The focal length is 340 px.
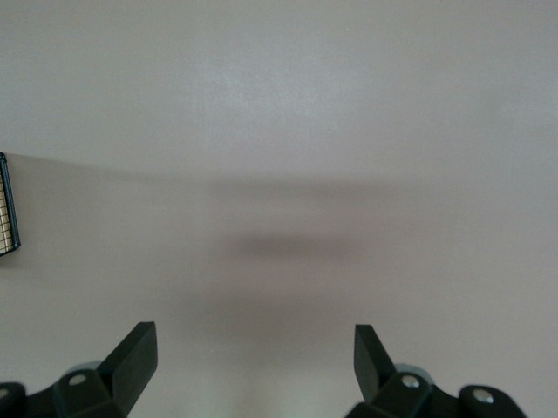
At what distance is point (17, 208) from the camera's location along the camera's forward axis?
0.542 metres

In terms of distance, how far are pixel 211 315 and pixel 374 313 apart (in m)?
0.283

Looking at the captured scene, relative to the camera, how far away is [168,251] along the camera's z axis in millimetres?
558

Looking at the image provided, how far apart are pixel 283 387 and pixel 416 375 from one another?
58.6 centimetres

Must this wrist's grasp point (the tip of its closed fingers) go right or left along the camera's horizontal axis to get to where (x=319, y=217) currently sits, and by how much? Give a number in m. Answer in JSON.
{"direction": "right", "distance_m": 0.072}

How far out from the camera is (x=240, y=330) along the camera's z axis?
592mm

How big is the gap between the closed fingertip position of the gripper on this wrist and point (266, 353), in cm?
48.1

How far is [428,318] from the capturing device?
58.7 cm

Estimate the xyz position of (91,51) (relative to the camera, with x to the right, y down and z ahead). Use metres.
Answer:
(-0.278, -0.232, 0.488)

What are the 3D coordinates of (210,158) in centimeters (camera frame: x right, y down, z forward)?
(-10.9, -8.0, 52.3)

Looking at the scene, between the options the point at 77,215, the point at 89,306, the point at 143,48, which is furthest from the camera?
the point at 89,306

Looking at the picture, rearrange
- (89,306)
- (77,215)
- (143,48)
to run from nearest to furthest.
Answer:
(143,48) < (77,215) < (89,306)

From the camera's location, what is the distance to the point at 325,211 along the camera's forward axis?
1.780 ft

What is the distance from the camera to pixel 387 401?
0.314 feet

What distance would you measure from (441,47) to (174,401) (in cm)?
75.1

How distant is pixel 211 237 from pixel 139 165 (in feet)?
0.522

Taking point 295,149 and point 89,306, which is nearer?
point 295,149

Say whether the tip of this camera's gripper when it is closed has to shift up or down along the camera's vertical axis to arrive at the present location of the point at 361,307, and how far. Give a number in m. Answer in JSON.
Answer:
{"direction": "down", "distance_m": 0.109}

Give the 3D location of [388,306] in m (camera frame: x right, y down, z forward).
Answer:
(0.185, 0.167, 0.582)

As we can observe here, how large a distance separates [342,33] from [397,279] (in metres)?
0.399

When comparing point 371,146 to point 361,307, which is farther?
point 361,307

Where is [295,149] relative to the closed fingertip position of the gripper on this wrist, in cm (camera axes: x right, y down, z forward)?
(3.2, -15.4, 35.6)

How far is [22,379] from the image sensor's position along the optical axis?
0.614 meters

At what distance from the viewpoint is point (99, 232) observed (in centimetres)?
55.1

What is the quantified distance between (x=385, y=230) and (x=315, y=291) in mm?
156

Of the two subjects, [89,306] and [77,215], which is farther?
[89,306]

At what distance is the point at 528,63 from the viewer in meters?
0.492
